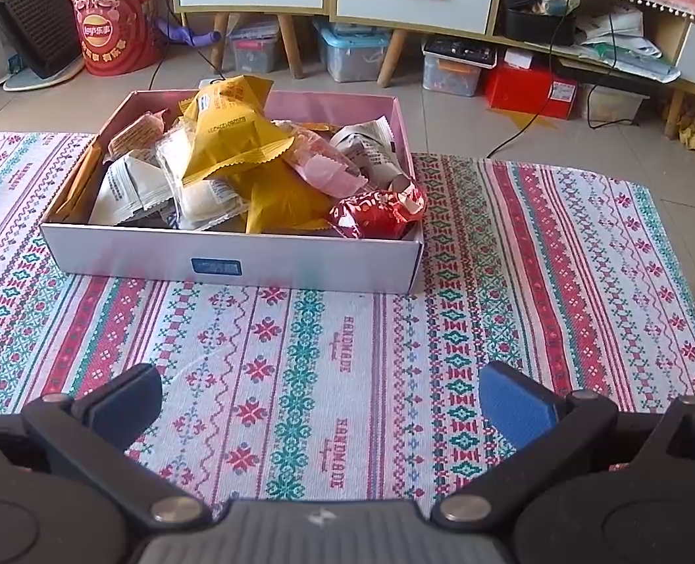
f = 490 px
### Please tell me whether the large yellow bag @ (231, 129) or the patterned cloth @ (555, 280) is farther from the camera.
the patterned cloth

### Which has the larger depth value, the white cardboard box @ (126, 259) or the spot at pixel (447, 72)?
the spot at pixel (447, 72)

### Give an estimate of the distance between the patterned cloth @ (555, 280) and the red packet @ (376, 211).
0.15 m

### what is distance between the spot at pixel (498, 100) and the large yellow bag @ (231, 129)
1.06 m

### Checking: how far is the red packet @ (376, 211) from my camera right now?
0.30 m

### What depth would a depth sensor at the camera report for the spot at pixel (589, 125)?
1.18 m

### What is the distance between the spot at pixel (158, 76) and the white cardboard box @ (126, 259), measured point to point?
1.10 m

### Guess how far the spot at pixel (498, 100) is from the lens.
1.16 m

